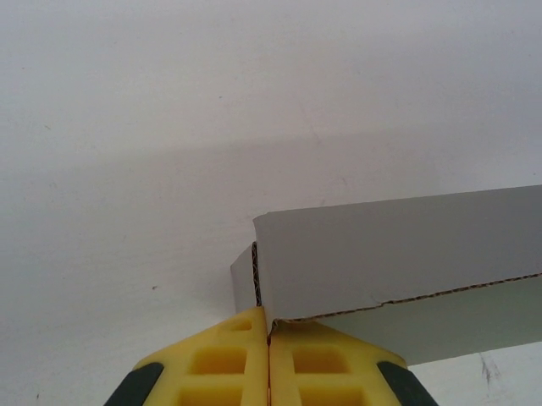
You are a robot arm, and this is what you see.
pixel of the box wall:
x=398, y=263
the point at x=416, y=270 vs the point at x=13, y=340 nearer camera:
The point at x=416, y=270
